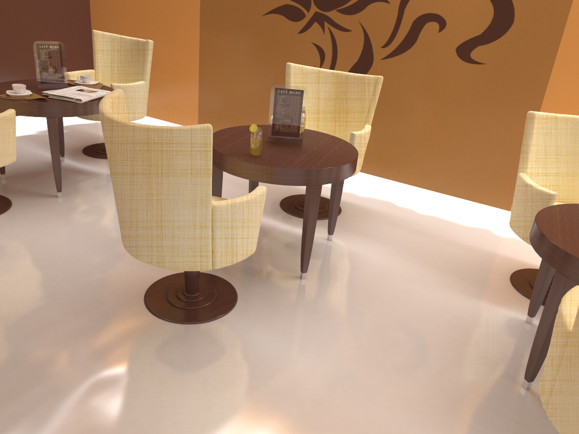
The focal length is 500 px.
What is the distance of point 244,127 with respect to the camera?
10.5ft

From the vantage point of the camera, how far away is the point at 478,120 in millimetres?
3803

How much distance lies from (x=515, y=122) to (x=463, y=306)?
1.65 metres

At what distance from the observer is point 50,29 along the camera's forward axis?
511 cm

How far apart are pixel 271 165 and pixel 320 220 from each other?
3.85 ft

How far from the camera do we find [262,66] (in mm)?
4599

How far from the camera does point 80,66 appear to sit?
554 centimetres

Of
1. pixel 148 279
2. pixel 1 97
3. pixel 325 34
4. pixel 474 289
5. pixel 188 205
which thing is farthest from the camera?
pixel 325 34

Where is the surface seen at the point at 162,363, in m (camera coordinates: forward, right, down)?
(2.14, -0.54, 0.63)

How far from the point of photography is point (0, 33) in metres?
4.69

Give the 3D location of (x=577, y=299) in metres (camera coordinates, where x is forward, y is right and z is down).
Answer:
(1.63, 0.94, 0.27)

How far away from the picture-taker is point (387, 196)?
13.8 ft

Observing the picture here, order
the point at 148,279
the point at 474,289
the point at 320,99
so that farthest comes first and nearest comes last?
the point at 320,99, the point at 474,289, the point at 148,279

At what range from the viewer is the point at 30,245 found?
2943mm

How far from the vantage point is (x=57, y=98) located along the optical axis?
3.43 meters

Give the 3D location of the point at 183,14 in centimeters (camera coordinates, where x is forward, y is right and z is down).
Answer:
(486, -103, -196)

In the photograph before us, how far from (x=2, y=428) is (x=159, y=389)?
55 centimetres

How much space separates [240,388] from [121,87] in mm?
2965

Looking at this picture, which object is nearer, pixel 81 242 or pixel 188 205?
pixel 188 205

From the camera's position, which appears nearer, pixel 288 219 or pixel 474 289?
pixel 474 289

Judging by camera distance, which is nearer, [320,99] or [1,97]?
[1,97]

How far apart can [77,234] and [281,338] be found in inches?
61.4

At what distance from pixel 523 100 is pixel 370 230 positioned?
1445mm
